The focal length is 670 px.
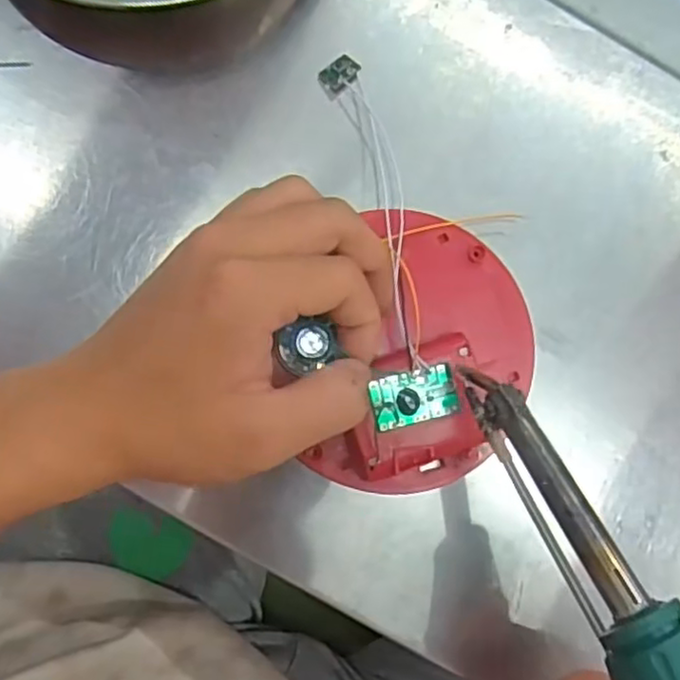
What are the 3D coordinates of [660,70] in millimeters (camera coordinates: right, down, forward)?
(159, -134, 335)

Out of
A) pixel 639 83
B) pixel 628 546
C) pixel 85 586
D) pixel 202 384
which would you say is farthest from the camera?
pixel 85 586

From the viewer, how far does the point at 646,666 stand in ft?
0.643

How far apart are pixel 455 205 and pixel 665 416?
136 millimetres

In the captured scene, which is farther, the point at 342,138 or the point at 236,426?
the point at 342,138

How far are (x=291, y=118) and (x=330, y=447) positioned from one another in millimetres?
153

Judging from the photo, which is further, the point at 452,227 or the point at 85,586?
the point at 85,586

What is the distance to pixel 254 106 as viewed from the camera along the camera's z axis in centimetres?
31.4

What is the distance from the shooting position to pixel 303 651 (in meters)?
0.467

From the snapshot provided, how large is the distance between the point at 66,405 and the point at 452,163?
0.652ft

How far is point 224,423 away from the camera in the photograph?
22.2 cm

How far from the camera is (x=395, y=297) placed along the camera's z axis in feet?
0.918

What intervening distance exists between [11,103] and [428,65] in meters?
0.191

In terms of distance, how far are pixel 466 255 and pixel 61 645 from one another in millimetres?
291

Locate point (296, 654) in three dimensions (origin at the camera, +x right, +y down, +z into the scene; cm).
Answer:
(-3.0, 21.5, 46.1)

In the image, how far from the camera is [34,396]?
23.7 cm

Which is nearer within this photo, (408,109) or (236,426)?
(236,426)

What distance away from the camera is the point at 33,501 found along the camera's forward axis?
23.2 centimetres

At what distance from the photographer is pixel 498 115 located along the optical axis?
320 mm

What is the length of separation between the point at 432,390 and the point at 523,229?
0.301ft

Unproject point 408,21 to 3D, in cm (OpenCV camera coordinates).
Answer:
(3.3, -15.3, 32.3)

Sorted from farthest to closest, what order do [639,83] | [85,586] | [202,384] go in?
[85,586] > [639,83] > [202,384]

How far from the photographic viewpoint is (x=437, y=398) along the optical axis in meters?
0.279
